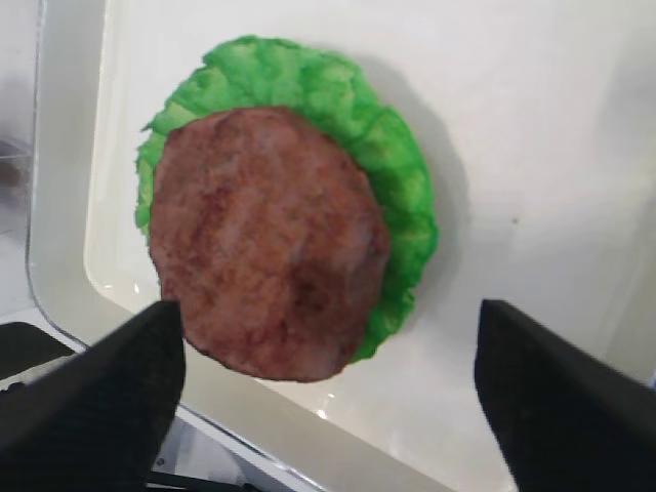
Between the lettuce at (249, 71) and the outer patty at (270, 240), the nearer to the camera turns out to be the outer patty.
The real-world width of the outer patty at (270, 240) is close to 7.9 cm.
